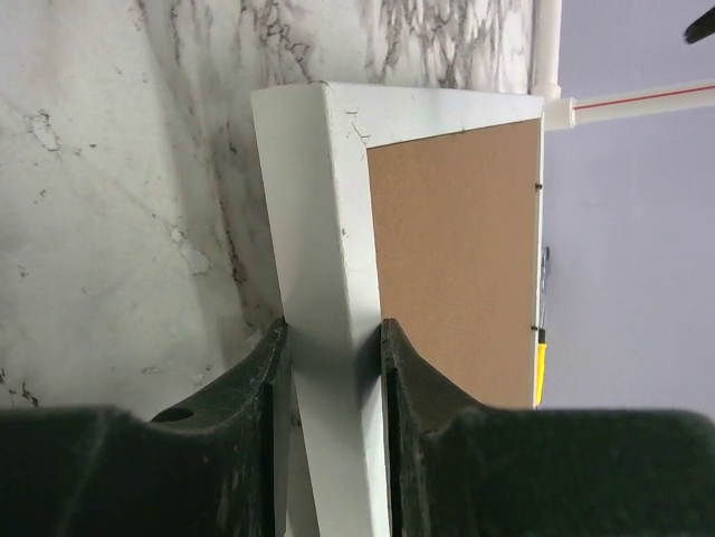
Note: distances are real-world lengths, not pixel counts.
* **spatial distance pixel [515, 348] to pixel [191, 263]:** 0.285 m.
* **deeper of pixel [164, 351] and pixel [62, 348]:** Pixel [164, 351].
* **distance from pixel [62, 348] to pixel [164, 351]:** 0.030 m.
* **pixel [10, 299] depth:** 0.104 m.
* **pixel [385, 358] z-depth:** 0.107 m.
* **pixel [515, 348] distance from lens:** 0.354 m.
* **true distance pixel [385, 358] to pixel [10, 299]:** 0.092 m.
